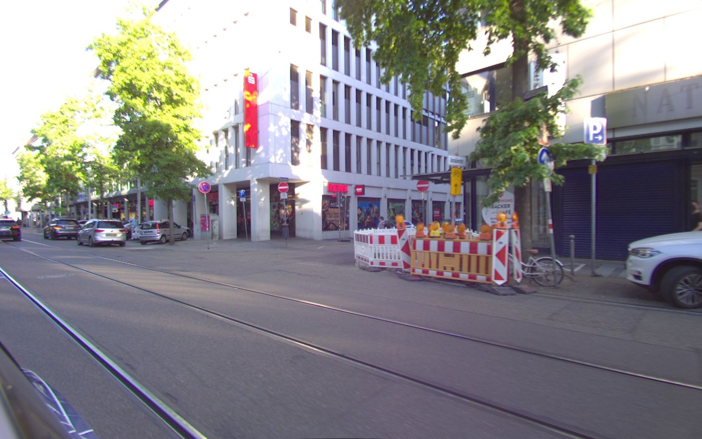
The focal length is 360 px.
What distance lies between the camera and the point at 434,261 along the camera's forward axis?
9.54 m

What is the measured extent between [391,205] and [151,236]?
60.2 feet

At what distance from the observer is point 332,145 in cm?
2559

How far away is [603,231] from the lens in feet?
37.0

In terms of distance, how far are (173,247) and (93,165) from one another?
15.5 metres

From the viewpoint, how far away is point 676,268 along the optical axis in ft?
21.0

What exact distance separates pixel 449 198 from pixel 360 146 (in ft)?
48.3

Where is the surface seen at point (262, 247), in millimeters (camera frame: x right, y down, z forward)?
(-4577, 1566, 20168)

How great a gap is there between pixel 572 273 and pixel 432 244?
3552 mm

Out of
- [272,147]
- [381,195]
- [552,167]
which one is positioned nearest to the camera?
[552,167]

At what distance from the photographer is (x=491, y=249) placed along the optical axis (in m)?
7.72

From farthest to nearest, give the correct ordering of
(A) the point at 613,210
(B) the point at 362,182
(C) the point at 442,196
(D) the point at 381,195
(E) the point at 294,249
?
(C) the point at 442,196 → (D) the point at 381,195 → (B) the point at 362,182 → (E) the point at 294,249 → (A) the point at 613,210

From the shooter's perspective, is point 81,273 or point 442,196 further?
point 442,196

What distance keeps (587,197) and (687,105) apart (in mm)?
3265

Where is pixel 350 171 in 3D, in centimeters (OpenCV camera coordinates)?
(40, -339, 2719)

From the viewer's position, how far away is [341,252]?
16266 millimetres

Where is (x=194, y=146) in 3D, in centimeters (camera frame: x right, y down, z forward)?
(-986, -459, 2384)

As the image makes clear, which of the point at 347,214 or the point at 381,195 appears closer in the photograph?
the point at 347,214

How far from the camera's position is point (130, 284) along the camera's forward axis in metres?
8.27

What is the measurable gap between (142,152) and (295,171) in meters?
8.84

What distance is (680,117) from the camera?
9637 millimetres

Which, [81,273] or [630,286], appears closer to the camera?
[630,286]

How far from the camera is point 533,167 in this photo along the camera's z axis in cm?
736
